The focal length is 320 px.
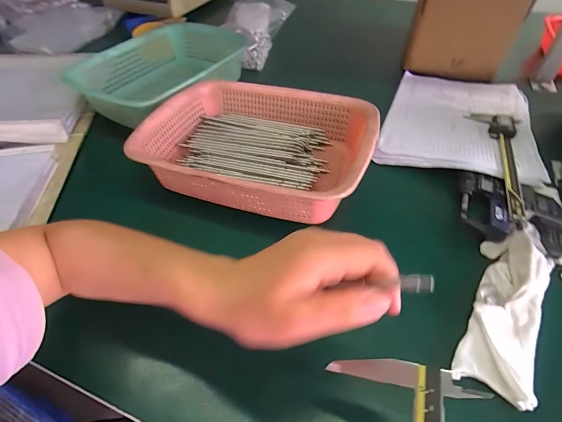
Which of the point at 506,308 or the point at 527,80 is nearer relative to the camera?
the point at 506,308

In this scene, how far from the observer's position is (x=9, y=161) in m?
0.441

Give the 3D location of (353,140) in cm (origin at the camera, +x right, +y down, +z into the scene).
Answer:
(10.5, -10.3, 47.2)

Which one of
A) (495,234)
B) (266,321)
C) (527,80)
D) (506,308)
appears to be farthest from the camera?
(527,80)

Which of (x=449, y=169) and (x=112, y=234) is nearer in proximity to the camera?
(x=112, y=234)

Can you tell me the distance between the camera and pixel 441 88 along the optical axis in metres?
0.614

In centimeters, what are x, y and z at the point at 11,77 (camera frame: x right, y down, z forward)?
(-46.3, -22.9, 54.0)

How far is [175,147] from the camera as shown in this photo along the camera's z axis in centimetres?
46.7

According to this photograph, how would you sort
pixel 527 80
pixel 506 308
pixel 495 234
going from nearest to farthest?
pixel 506 308
pixel 495 234
pixel 527 80

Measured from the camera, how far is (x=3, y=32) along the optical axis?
0.669 metres

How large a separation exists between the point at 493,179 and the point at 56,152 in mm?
609

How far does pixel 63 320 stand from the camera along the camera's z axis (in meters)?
0.293

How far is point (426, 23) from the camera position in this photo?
59.3 cm

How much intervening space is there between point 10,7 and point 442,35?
36.84 inches

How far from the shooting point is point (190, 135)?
483 millimetres

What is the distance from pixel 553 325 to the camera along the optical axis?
315 mm

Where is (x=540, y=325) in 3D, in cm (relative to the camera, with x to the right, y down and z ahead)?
(24.8, 11.0, 31.3)

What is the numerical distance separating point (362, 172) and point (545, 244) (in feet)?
0.702

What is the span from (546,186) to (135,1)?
910 mm

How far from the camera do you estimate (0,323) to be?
0.628ft

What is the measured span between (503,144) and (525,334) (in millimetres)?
290

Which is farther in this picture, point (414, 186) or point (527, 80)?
point (527, 80)

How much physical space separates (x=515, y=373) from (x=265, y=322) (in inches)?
8.95
